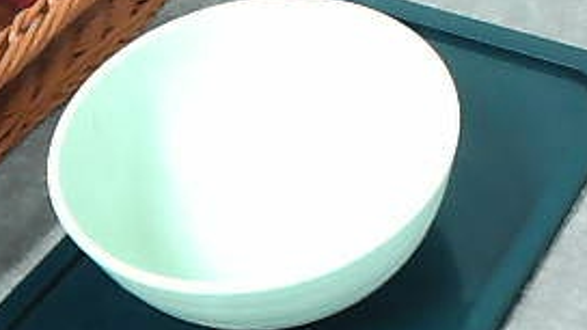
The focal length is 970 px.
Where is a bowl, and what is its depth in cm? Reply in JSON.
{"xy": [251, 165], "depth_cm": 36.7}
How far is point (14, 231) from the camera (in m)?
0.387
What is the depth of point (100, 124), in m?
0.331
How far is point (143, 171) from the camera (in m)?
0.346
